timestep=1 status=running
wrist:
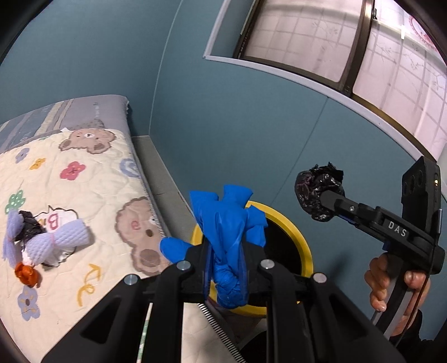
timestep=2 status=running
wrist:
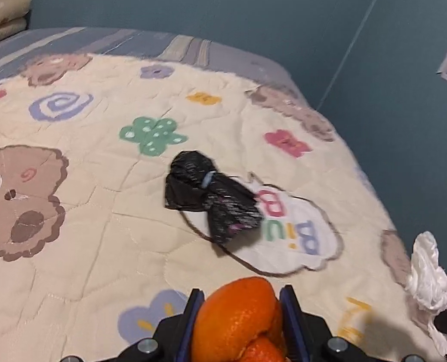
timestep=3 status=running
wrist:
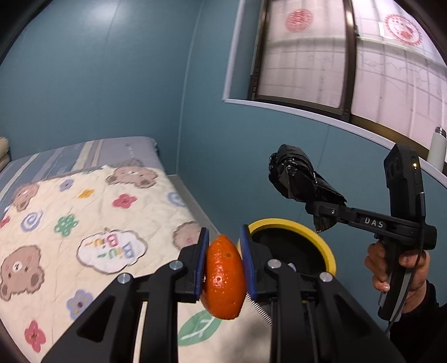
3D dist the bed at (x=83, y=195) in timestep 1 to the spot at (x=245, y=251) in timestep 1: 15.9in
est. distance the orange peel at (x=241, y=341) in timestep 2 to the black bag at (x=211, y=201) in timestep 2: 7.9in
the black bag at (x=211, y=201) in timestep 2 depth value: 10.6in
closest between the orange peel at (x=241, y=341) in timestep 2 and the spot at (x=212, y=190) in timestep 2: the orange peel at (x=241, y=341) in timestep 2
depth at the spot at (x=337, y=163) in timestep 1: 14.0in
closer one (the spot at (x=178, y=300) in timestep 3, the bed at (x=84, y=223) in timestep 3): the spot at (x=178, y=300) in timestep 3
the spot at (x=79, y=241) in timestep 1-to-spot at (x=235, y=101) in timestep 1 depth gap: 15.0in
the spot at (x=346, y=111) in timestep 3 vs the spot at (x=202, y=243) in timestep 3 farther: the spot at (x=346, y=111) in timestep 3
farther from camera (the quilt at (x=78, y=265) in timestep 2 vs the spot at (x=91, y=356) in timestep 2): the quilt at (x=78, y=265) in timestep 2
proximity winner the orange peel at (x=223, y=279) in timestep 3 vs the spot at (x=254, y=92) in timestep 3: the orange peel at (x=223, y=279) in timestep 3
